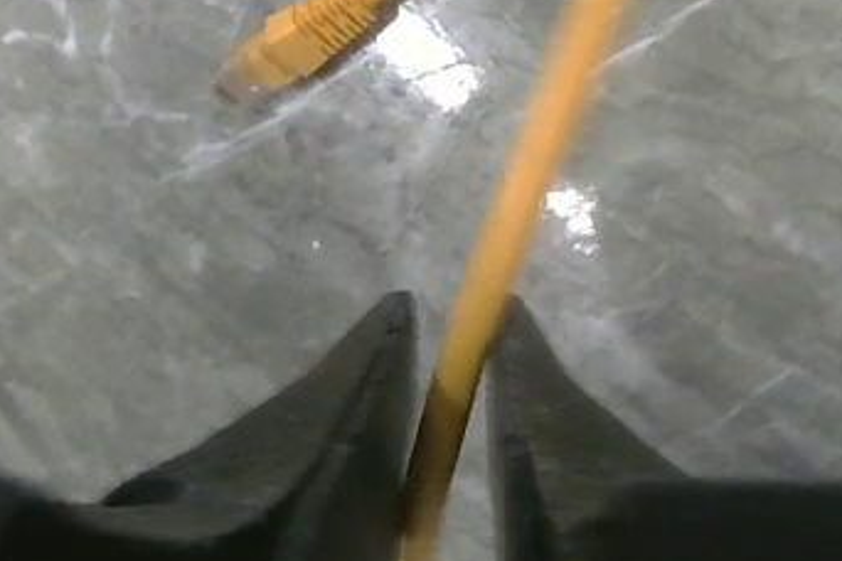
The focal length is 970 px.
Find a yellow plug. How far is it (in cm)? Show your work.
Location: (326, 23)
Edge pixels: (278, 11), (315, 72)
Size in the image = √((315 − 278)² + (72 − 11)²) = 71 px
Actual size ≈ 1.6 cm
Distance = focal length × actual size / size in the image = 970 × 1.6 / 71 = 21.9 cm
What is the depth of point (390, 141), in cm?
21.8
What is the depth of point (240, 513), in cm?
6.8
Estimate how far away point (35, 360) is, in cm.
26.4
